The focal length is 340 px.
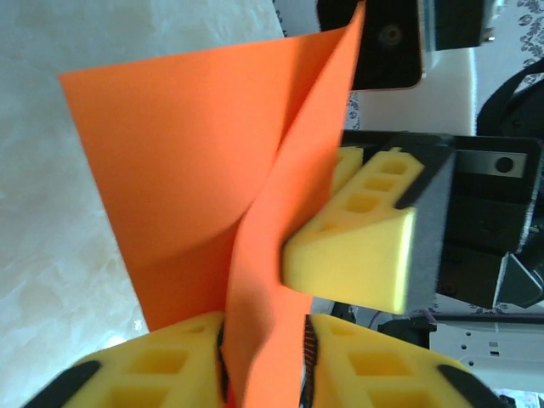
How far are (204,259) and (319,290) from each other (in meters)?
0.036

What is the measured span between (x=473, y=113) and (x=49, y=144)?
0.780 ft

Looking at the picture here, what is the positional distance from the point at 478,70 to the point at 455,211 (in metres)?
0.491

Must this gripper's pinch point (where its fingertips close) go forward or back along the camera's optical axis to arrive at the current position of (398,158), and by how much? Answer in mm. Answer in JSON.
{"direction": "forward", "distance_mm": 26}

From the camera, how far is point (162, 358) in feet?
0.234

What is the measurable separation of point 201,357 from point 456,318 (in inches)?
30.68

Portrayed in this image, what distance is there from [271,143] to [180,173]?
0.99 inches

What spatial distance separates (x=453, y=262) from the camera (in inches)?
5.48

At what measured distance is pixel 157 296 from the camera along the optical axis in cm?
8.5

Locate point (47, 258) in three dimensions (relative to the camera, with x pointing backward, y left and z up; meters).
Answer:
(-0.202, 0.134, -0.032)

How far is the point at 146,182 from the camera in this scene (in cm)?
7.6

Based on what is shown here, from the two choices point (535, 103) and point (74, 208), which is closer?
point (535, 103)

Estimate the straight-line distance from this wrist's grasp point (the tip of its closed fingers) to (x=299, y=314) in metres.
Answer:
0.023

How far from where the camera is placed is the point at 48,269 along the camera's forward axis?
0.661ft

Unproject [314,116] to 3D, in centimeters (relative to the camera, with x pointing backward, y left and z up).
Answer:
(-9.5, -1.4, 2.5)

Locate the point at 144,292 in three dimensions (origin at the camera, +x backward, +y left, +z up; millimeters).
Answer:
(-84, 31, -22)

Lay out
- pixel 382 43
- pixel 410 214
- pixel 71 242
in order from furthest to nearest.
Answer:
pixel 71 242 → pixel 382 43 → pixel 410 214

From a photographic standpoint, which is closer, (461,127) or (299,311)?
(299,311)

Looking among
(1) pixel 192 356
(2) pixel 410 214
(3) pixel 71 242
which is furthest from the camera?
(3) pixel 71 242

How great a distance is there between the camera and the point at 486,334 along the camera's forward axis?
1.265ft

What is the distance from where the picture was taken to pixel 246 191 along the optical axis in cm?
8.6

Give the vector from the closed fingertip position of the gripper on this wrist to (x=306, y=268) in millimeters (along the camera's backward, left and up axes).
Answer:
(-4, -11, 16)

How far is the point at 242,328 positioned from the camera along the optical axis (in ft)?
0.290

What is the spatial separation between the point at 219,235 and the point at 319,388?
43mm

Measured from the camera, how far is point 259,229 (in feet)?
0.295

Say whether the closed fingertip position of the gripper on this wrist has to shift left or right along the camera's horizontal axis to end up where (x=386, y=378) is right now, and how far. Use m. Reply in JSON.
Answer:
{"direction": "right", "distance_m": 0.020}

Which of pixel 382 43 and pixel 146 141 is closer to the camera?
pixel 146 141
